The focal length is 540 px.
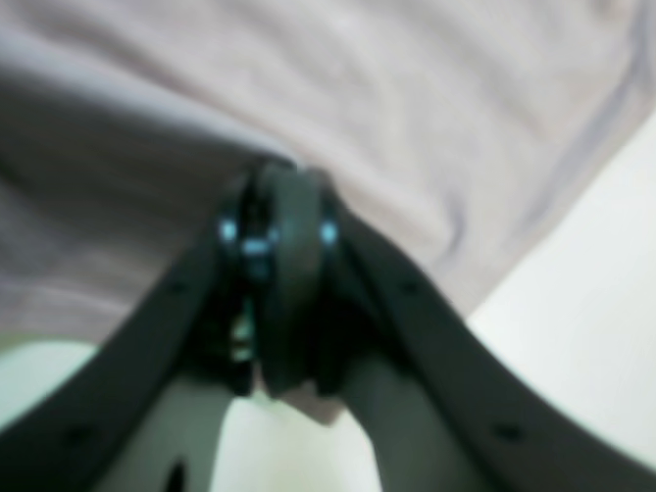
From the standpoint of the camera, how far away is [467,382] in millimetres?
67

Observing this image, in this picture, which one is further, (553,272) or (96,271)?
(553,272)

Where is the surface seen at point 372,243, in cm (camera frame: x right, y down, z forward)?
(0.8, 0.0, 9.8)

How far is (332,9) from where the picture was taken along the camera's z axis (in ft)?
0.574

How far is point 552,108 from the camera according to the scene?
20.2 centimetres

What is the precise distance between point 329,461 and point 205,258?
0.124 meters

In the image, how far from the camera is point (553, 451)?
0.187 ft

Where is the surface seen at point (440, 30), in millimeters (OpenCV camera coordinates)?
(38, -73, 186)

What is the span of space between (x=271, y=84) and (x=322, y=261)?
97mm

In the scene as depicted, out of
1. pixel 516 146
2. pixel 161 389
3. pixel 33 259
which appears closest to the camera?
pixel 161 389

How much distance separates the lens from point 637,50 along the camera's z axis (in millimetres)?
211

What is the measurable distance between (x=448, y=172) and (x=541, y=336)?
0.248ft

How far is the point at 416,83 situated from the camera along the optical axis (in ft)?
0.610

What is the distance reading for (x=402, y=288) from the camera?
86 mm

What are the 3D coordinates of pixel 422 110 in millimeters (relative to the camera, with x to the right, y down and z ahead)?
(32, -47, 187)

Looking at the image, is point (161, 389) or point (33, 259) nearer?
point (161, 389)

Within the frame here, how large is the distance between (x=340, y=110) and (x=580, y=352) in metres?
0.135

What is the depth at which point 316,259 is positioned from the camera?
0.092 metres

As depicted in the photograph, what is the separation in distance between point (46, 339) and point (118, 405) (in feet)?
0.344

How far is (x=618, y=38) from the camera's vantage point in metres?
0.208

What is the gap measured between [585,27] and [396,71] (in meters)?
0.078

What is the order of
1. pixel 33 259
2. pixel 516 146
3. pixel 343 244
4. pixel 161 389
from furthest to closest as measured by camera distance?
pixel 516 146 > pixel 33 259 > pixel 343 244 > pixel 161 389
